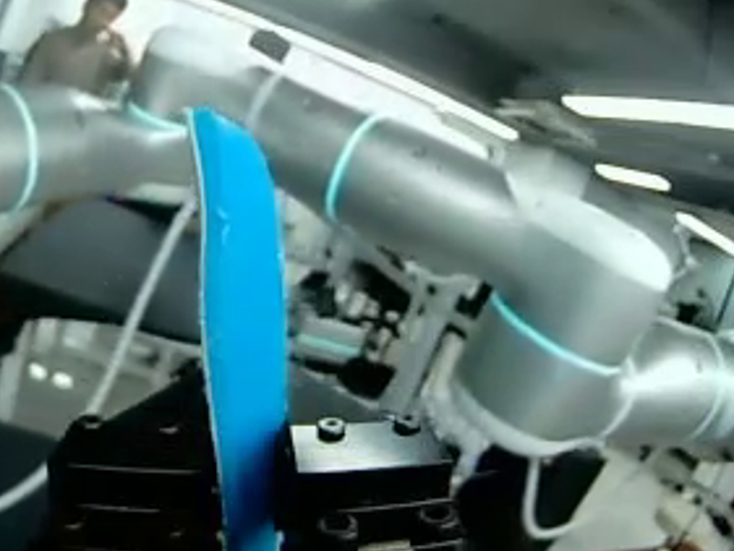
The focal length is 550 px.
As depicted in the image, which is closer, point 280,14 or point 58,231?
point 58,231

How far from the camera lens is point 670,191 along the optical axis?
5.95m

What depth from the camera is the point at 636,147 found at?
547.5 cm

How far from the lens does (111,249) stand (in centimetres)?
175.7

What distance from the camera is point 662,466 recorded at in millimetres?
3638

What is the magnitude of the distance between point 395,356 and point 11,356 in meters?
1.42

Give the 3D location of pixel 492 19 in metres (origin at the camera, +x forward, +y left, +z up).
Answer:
(4.264, -1.148, 2.088)

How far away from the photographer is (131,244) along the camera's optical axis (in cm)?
191.4

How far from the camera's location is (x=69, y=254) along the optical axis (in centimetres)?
151.2

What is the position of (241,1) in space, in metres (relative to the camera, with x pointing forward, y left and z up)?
(4.388, 1.058, 2.428)

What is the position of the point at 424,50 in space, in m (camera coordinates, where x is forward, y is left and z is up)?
(4.933, -0.605, 2.084)

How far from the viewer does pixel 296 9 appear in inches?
179.13

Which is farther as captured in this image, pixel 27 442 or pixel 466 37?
pixel 466 37

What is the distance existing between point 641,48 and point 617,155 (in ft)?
7.35

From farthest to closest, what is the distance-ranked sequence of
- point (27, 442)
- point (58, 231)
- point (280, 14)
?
point (280, 14), point (58, 231), point (27, 442)

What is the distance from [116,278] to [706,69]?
157.28 inches

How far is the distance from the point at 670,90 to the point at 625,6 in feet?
3.59

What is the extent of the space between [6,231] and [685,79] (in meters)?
4.50

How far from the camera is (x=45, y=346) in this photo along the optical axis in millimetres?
2246

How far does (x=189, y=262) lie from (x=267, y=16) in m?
3.43

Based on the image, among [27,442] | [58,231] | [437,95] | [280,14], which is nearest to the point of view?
[27,442]

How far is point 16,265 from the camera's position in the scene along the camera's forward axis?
1.24 m
